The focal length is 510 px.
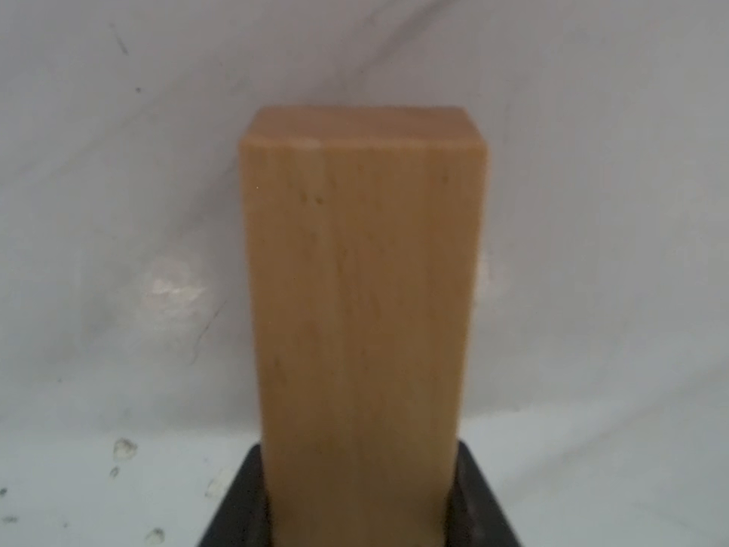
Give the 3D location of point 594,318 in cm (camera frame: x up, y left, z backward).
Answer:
(-0.7, -4.5, -10.3)

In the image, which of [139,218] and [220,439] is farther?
[220,439]

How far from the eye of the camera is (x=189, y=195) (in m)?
0.09

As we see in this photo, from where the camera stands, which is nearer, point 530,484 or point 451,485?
point 451,485

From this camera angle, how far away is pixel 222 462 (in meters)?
0.11

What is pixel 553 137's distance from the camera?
85mm

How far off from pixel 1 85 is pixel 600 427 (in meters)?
0.13

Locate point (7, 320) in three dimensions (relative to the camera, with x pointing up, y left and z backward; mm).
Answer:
(-8, 66, -94)

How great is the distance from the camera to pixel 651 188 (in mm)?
91

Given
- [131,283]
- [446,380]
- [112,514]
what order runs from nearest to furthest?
[446,380]
[131,283]
[112,514]

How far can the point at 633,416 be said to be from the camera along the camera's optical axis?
0.12 metres

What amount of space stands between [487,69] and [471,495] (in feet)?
0.21

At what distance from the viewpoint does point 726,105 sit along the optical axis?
0.09m

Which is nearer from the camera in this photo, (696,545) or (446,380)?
(446,380)

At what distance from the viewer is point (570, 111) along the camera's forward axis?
0.274 ft

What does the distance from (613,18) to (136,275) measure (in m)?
0.09

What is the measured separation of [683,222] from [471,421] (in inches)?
2.17

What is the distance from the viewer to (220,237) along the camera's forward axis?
3.54 inches

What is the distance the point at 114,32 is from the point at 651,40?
8.6cm

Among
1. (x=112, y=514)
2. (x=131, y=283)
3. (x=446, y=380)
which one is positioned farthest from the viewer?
(x=112, y=514)

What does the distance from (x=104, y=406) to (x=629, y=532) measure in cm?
12.1

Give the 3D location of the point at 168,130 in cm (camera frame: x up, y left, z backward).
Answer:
(2.2, 3.3, -8.1)

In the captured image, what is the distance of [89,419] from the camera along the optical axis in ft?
0.35
